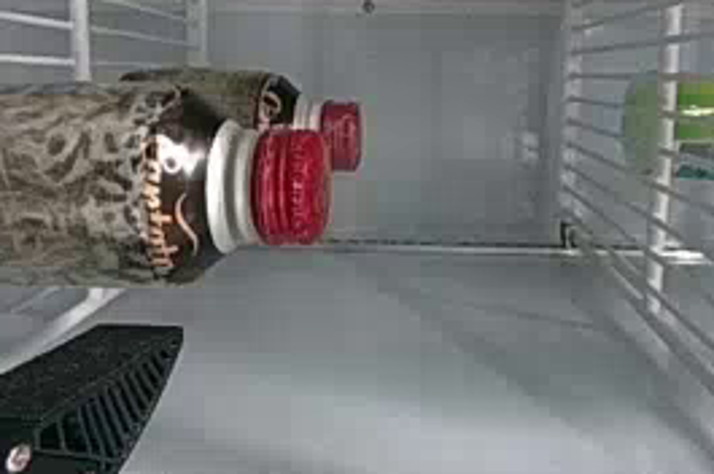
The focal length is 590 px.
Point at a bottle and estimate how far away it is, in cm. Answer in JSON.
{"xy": [87, 184], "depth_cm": 16.1}
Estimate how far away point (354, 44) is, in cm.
45.8
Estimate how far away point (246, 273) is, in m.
0.39
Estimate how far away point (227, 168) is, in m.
0.17
